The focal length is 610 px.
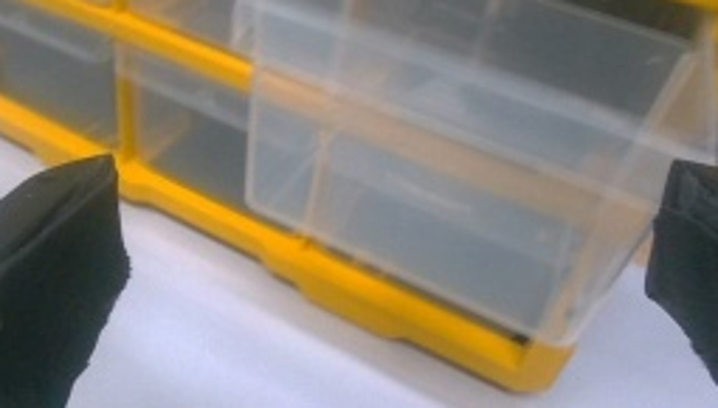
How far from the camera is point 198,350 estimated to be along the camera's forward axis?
0.300 metres

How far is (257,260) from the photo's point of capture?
350mm

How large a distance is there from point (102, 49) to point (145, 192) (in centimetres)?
8.7

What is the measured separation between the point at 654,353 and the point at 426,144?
0.257 meters

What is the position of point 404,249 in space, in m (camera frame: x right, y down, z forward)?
(0.014, 0.014, 0.194)

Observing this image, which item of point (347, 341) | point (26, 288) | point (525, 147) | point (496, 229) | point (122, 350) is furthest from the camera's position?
point (347, 341)

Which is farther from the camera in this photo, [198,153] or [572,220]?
[198,153]

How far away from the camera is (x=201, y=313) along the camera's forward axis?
31.6cm

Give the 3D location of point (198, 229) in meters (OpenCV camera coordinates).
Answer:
(-0.095, 0.015, 0.358)

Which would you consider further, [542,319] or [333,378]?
[333,378]

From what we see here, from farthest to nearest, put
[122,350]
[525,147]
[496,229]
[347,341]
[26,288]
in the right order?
[347,341], [122,350], [496,229], [525,147], [26,288]

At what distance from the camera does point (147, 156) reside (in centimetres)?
34.7

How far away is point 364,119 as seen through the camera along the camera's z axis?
6.71 inches

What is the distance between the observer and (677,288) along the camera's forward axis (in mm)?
85

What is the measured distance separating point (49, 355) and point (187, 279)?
26.5 cm

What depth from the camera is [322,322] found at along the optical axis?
327 mm

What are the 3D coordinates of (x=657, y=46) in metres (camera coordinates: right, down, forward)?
(0.091, -0.049, 0.189)

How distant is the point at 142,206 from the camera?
14.32 inches

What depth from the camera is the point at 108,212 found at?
0.269 feet

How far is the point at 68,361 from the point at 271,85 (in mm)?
114

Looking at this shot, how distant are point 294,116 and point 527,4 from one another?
89mm

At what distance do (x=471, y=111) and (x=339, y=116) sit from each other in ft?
0.127

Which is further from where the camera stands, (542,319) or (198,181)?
(198,181)
